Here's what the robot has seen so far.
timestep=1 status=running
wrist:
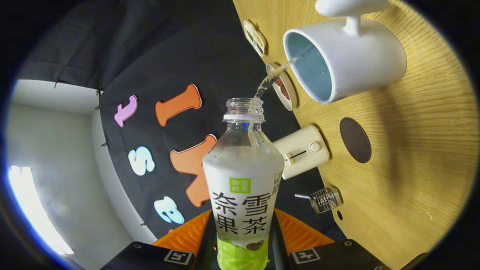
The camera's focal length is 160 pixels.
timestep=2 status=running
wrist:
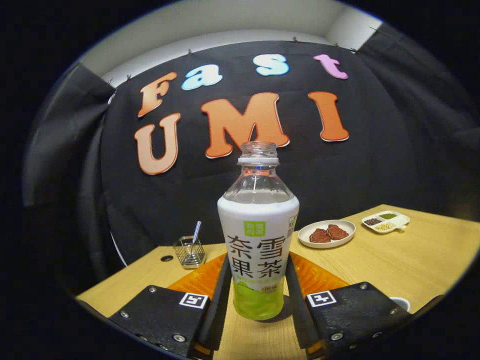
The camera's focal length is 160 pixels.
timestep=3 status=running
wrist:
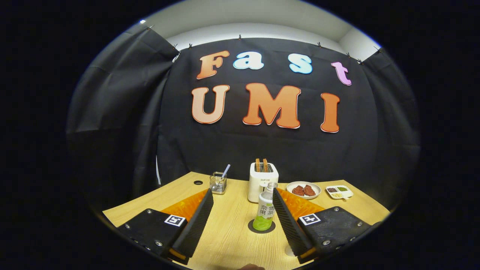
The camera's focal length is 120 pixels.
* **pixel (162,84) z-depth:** 31.5 inches
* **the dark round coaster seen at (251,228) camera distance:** 10.6 inches
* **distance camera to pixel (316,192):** 19.1 inches
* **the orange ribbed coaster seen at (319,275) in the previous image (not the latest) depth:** 3.3 inches
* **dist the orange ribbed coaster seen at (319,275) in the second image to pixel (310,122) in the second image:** 27.9 inches
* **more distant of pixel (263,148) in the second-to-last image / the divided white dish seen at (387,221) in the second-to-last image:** The divided white dish seen at (387,221) in the second-to-last image
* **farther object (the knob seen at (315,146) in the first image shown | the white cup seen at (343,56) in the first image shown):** The knob
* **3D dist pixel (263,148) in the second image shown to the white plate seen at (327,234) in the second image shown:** 18.0 inches
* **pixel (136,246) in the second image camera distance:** 28.1 inches
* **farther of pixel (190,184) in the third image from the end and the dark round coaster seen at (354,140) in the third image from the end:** Pixel (190,184) in the third image from the end
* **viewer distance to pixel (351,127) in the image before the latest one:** 24.2 inches
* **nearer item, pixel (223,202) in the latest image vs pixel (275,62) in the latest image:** Pixel (223,202) in the latest image
